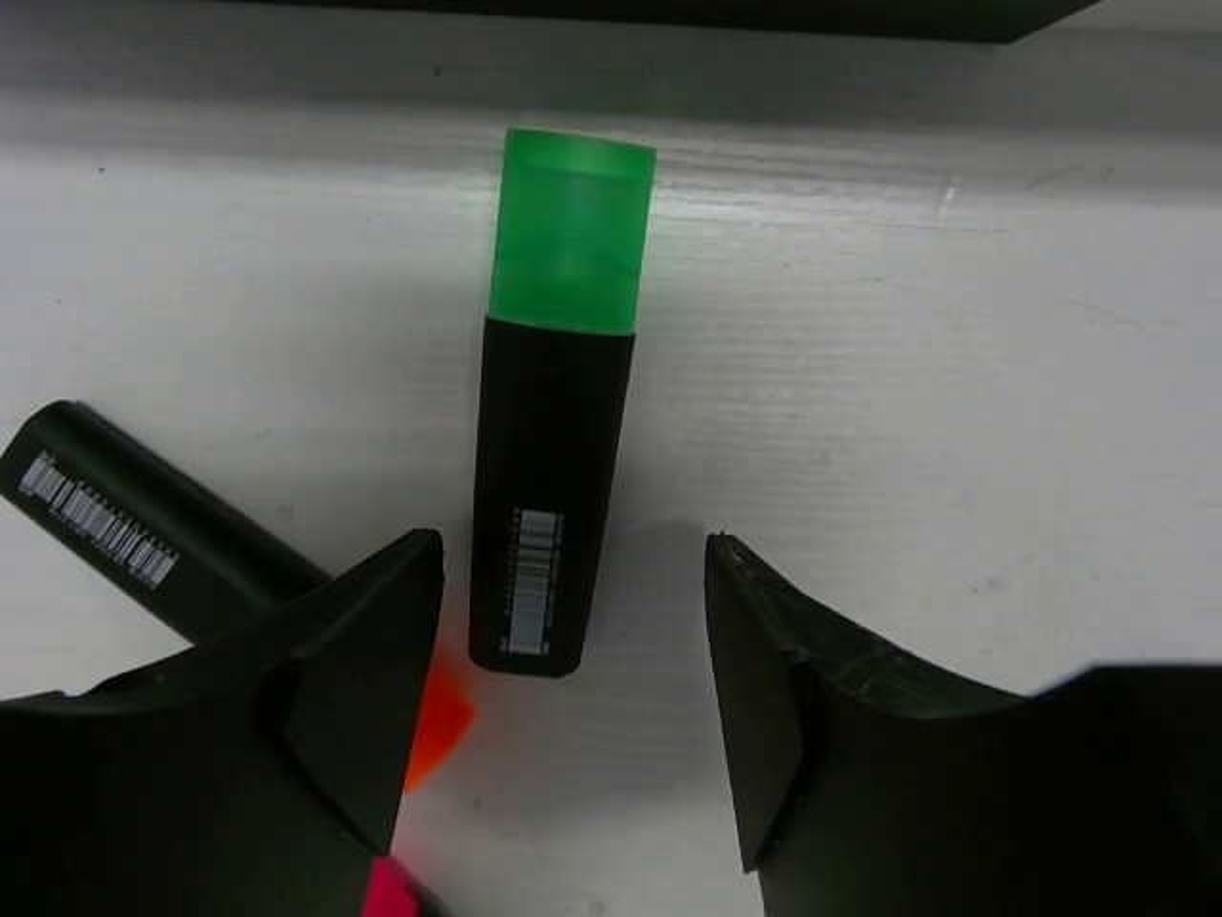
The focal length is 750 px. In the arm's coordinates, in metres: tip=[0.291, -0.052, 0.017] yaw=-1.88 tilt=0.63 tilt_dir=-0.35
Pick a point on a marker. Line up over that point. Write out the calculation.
Marker: at (575, 191)
Where the gripper would land: (569, 550)
Gap right in the picture ≈ 0.001 m
Gap up in the picture ≈ 0.066 m
Picture right, in the arm's axes = (cos(yaw), sin(yaw)) = (cos(-1.88), sin(-1.88)) = (-0.304, -0.953)
Picture up, in the arm's axes = (-sin(yaw), cos(yaw)) = (0.953, -0.304)
Move = gap right * picture right + gap up * picture up = 0.001 * (-0.304, -0.953) + 0.066 * (0.953, -0.304) = (0.063, -0.021) m
Goal = tip + move = (0.291, -0.052) + (0.063, -0.021) = (0.354, -0.073) m
Distance to move = sqrt(0.063^2 + (-0.021)^2) = 0.066 m
Already lined up (within 0.02 m)? 0.066 >= 0.02, so no
